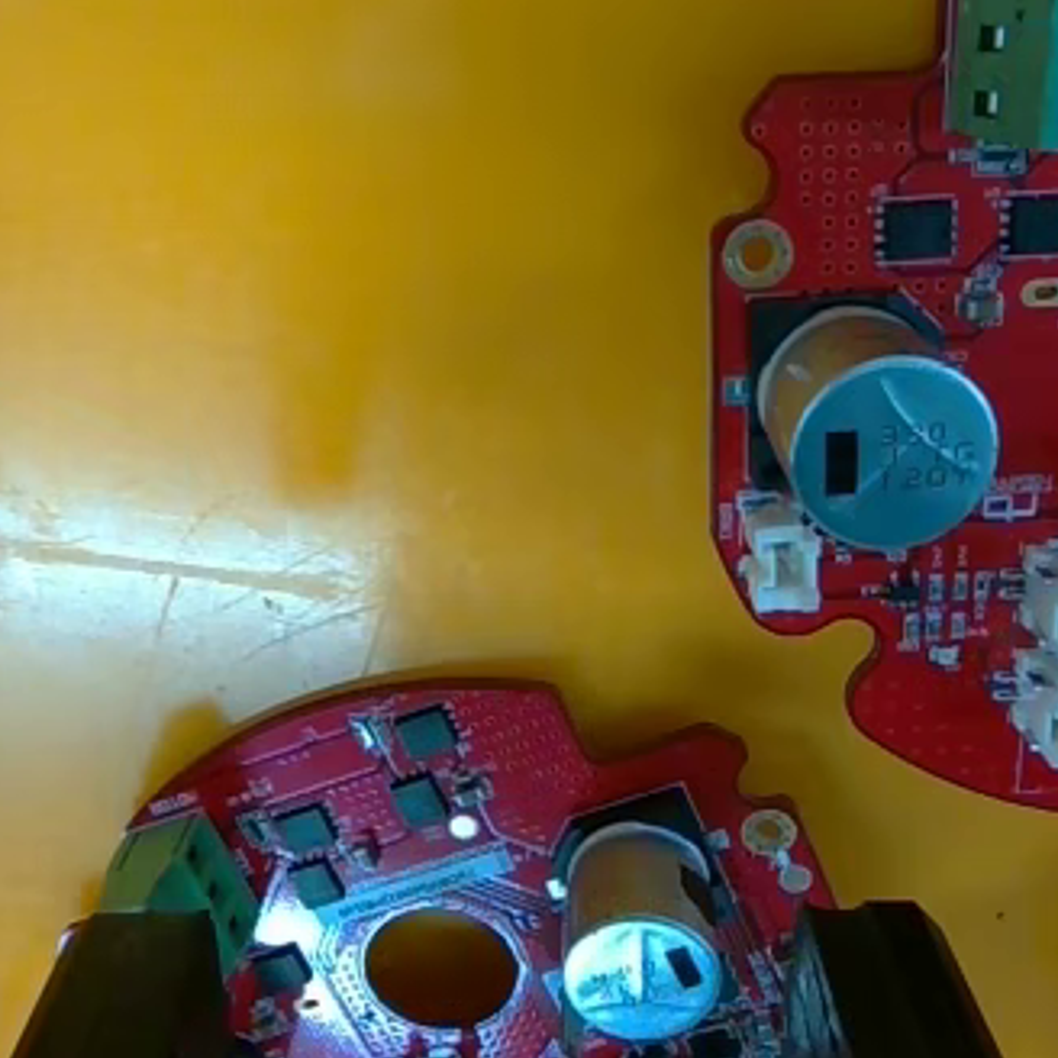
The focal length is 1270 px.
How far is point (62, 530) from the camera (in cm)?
12.9
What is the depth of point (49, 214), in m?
0.114
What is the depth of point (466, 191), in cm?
11.3
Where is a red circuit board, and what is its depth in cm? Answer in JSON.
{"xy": [514, 772], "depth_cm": 13.9}
